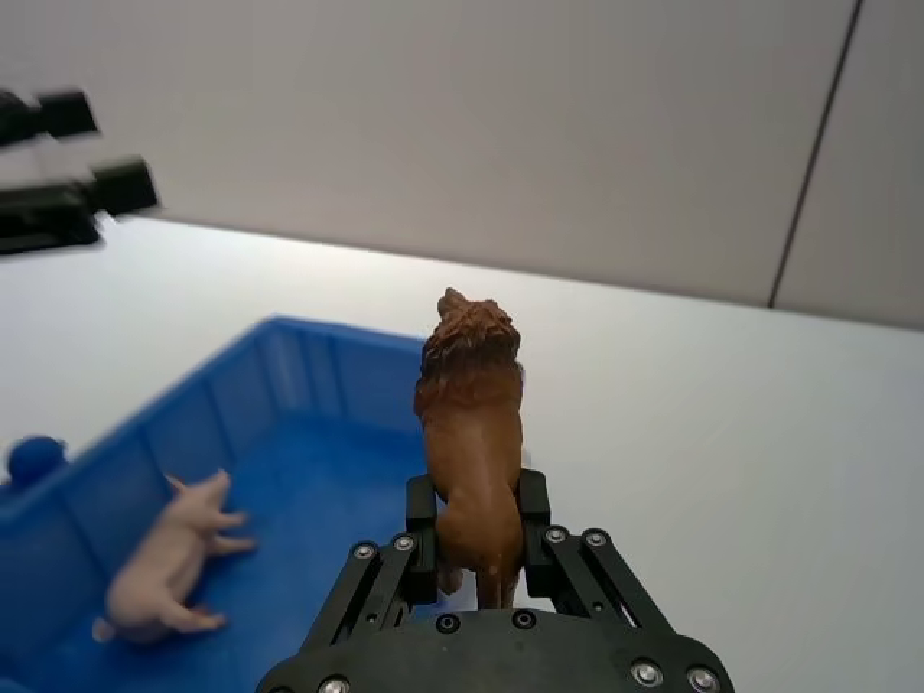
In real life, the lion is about 3.0 inches long.
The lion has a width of 1.1 inches.
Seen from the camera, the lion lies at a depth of 6.4 inches.
